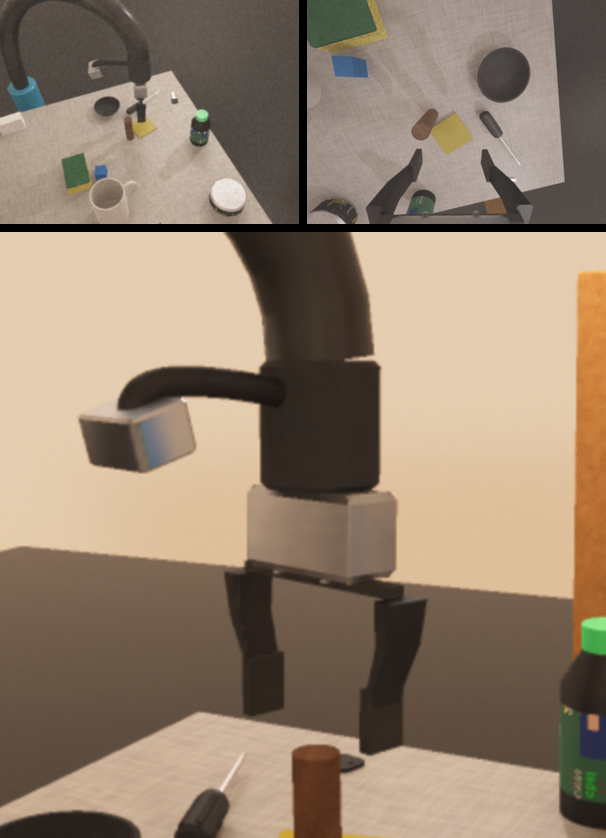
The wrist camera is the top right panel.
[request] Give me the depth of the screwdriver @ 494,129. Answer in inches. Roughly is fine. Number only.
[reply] 8
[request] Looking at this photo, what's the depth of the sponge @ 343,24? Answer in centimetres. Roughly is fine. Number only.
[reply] 15
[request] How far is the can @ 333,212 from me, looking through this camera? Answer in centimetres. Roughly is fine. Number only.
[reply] 23
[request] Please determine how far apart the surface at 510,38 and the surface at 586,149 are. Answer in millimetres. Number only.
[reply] 1818
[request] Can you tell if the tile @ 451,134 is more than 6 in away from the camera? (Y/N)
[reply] Y
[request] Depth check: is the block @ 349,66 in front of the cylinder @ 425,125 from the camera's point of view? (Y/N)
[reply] N
